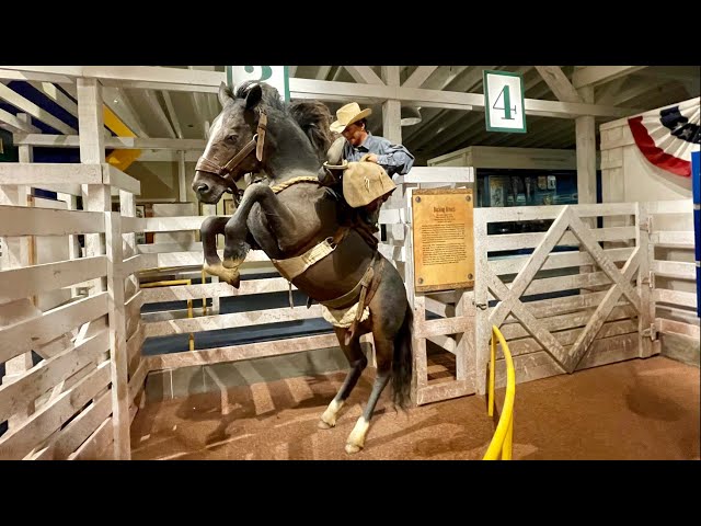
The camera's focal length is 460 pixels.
Which is at a greater distance from the camera, the wooden beam at column 108, row 143 or the rearing dark horse?
Options: the wooden beam | the rearing dark horse

the wooden beam

I'm curious how wide the cowboy mannequin is.
Options: 2.3m | 0.5m | 1.4m | 0.8m

0.5m

From this photo, how wide is the wooden beam at column 108, row 143?
Options: 0.1m | 0.2m

0.1m

How much is the distance from the wooden beam at column 108, row 143 to the rearing dark horse at column 303, row 237?
Options: 7.1m | 11.3m | 4.5m | 2.8m

2.8m

